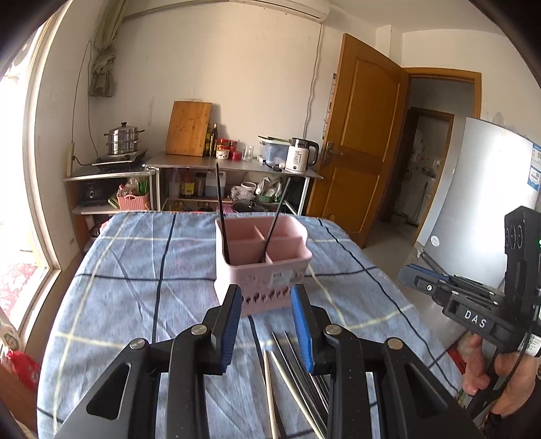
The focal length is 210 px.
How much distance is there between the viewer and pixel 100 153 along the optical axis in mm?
1187

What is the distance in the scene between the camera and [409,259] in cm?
210.7

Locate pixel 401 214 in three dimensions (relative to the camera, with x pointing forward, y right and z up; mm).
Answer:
(3146, 2381, 387)

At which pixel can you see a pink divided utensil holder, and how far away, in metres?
(264,266), 0.303 metres

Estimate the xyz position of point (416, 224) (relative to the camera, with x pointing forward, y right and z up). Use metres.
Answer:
(3.306, 2.878, 0.239)

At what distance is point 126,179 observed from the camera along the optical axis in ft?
3.734

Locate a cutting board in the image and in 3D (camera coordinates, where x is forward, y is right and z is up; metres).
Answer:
(189, 128), at (1.350, -0.597, 0.825)

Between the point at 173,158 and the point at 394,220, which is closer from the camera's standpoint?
the point at 173,158

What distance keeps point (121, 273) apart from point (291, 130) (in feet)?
5.529

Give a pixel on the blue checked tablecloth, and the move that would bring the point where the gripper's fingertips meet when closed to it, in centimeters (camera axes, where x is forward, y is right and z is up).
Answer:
(135,287), offset (20.1, -25.5, -6.3)

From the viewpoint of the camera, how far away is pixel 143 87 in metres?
1.091

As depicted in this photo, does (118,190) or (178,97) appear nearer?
(118,190)

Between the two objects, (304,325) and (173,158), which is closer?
(304,325)

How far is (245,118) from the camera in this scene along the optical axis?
1.476 meters

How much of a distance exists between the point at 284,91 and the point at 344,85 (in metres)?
0.509

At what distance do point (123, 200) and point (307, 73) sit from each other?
1753 millimetres

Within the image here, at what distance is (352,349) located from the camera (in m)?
0.065

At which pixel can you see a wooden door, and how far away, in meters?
(361, 142), 1.444 meters

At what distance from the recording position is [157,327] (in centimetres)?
27.7

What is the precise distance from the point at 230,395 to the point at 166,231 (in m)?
0.439

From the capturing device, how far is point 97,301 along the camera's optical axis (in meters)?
0.274

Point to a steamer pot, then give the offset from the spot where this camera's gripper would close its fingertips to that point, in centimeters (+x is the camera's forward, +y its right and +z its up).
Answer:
(123,138), offset (88.5, -95.4, 68.3)

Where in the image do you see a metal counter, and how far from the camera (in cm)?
(236, 166), 128.6 cm
